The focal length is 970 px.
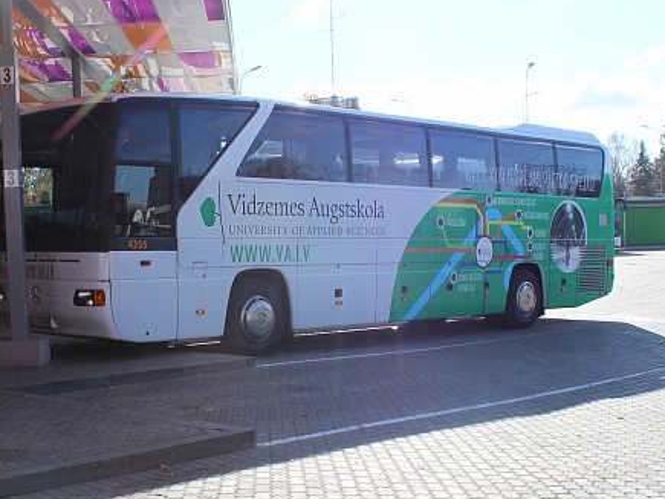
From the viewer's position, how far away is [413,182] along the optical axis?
16.9 meters

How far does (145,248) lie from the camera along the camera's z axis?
41.7 ft

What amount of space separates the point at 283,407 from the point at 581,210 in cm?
1206

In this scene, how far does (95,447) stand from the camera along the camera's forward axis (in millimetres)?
7480

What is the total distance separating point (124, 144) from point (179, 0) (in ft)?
8.74

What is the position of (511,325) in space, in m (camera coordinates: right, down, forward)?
(3.38, 1.45, 18.88)

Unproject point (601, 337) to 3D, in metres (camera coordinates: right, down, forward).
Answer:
(4.47, 1.49, 16.75)

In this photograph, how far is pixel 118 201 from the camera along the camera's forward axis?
41.2 feet

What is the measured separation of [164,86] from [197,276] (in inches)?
359

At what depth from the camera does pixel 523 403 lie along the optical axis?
10.4 meters

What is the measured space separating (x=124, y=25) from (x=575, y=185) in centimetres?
977

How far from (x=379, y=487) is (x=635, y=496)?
67.0 inches

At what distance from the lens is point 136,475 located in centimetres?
717

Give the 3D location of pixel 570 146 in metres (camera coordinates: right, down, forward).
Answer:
(4.74, -2.04, 20.26)

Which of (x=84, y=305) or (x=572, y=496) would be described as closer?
(x=572, y=496)

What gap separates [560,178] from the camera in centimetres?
1989

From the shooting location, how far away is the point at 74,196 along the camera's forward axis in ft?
41.8

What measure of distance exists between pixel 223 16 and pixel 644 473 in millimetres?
9931

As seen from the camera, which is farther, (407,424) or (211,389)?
(211,389)

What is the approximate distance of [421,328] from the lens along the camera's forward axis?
64.5ft

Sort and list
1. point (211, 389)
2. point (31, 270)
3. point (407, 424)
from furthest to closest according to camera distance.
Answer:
point (31, 270)
point (211, 389)
point (407, 424)

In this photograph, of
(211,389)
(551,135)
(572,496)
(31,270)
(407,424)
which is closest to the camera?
(572,496)
